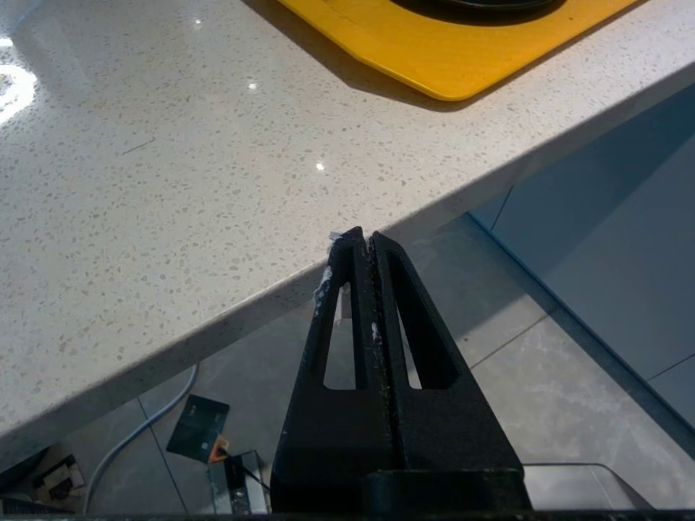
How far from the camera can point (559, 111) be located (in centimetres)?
37.1

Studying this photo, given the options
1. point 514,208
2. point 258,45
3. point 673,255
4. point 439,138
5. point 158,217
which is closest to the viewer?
point 158,217

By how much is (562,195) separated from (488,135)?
2.420ft

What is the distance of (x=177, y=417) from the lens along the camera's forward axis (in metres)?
1.045

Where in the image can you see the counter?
(77, 239)

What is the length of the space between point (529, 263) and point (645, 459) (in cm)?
49.7

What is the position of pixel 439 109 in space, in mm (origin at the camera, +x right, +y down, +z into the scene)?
(72, -117, 364)

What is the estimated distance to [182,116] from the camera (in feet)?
1.124

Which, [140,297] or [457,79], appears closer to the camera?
[140,297]

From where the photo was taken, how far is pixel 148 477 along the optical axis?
38.44 inches

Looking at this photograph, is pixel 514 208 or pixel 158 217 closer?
pixel 158 217

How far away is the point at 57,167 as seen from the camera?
1.016ft

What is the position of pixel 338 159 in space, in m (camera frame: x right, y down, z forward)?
(-0.006, -0.071, 0.329)

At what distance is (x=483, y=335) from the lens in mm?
1195

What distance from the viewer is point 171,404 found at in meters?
1.059

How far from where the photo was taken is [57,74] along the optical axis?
14.11 inches

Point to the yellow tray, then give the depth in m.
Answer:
(453,65), 0.388 m

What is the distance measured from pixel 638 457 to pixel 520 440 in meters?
0.251

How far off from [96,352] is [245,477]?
31.83 inches
